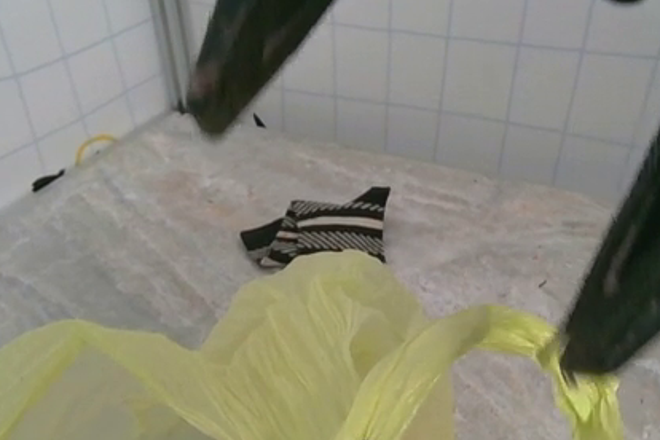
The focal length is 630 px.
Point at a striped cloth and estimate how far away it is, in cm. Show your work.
Position in the image: (314, 227)
Opposite edges: (242, 232), (382, 223)
Apparent size = √((382 - 242)² + (232 - 223)²) = 140 px
Physical size ≈ 12.9 cm
Distance from the camera = focal length · physical size / apparent size = 630 · 12.9 / 140 = 58.0 cm
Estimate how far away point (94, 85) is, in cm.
75.0
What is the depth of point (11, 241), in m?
0.60
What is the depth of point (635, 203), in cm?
10.1
